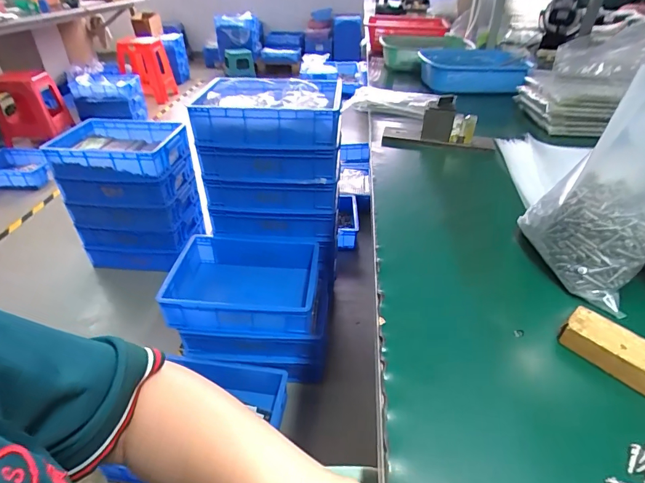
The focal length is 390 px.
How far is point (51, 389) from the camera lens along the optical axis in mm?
212

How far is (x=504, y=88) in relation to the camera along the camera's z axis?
3.202ft

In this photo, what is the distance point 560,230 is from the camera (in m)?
0.422

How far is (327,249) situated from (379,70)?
0.638 meters

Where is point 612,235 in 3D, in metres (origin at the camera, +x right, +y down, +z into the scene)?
(0.286, -0.006, 0.388)

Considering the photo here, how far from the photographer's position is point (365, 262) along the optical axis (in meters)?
1.800

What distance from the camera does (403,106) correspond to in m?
0.909

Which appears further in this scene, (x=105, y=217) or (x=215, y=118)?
(x=105, y=217)

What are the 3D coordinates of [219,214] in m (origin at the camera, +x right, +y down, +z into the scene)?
(-0.322, -0.084, 1.227)

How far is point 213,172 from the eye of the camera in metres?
1.157

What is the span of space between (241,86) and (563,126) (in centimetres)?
92.6

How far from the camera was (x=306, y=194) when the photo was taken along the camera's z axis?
116.2cm

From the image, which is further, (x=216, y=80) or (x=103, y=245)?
(x=103, y=245)

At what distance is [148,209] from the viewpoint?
142.1 cm

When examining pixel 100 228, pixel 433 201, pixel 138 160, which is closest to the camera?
pixel 433 201

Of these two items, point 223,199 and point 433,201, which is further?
point 223,199

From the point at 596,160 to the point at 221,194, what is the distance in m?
0.989

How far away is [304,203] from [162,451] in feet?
3.139

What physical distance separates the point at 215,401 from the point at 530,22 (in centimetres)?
172.9

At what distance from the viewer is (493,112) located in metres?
0.965

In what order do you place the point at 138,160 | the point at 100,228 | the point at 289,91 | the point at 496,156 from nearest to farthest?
the point at 496,156 → the point at 289,91 → the point at 138,160 → the point at 100,228

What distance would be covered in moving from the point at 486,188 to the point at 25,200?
226.8 centimetres

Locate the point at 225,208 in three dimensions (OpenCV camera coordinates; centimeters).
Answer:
(-29.8, -10.1, 121.1)
